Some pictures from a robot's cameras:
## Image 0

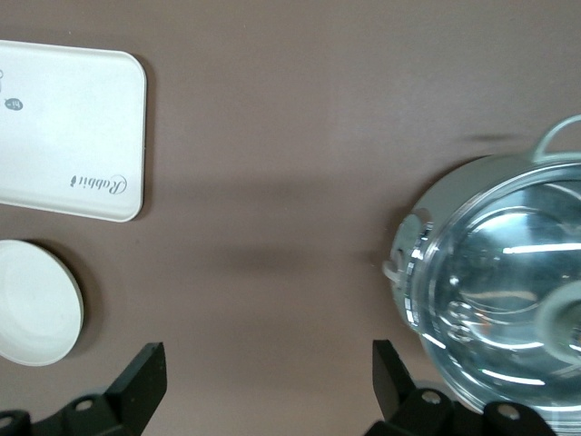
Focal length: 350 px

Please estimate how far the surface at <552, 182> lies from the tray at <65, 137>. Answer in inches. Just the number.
22.6
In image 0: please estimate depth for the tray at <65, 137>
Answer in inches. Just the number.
18.7
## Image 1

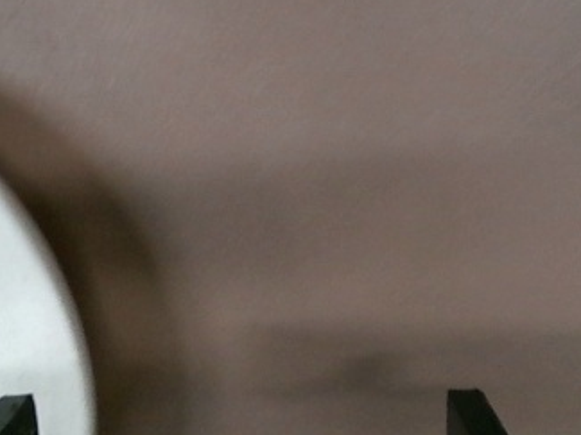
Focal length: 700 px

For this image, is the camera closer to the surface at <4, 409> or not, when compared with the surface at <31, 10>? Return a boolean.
true
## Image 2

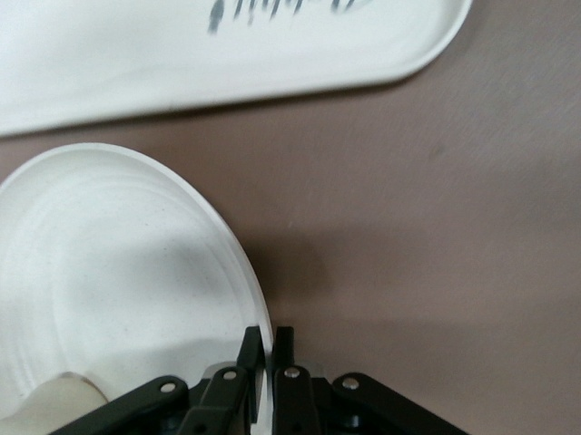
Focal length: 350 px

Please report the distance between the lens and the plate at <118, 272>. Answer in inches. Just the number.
7.2
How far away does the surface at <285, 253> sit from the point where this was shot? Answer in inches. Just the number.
6.8
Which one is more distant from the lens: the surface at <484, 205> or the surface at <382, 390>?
surface at <484, 205>
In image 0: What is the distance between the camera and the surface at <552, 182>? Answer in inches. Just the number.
12.2
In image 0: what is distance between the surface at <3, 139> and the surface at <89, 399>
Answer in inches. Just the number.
21.5
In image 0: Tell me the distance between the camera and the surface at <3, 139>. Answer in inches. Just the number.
19.4
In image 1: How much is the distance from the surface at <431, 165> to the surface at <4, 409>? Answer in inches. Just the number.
4.4
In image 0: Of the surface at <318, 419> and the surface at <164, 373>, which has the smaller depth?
surface at <164, 373>
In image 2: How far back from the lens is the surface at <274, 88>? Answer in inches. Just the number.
6.4
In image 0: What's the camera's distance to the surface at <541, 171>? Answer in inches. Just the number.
10.7
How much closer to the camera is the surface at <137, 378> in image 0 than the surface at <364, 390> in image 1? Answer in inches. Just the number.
2.8
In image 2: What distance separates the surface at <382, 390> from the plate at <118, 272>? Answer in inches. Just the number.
5.7
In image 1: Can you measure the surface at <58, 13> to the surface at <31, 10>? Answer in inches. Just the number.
0.3
